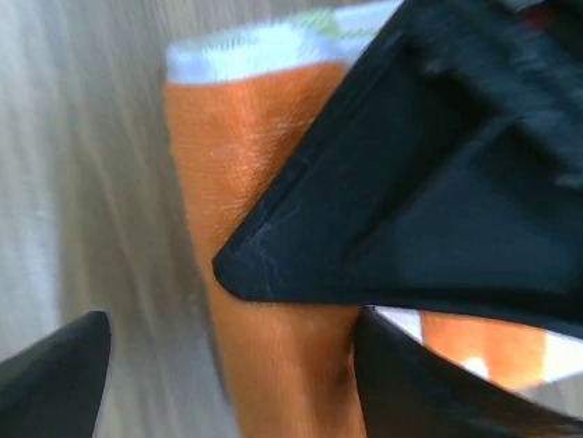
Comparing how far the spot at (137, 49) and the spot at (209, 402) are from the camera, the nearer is the spot at (137, 49).
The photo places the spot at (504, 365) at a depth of 17.0 cm.
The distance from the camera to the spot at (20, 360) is 10.0 cm.
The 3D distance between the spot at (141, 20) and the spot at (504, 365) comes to 14.4 cm.
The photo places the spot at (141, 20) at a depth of 14.5 cm.
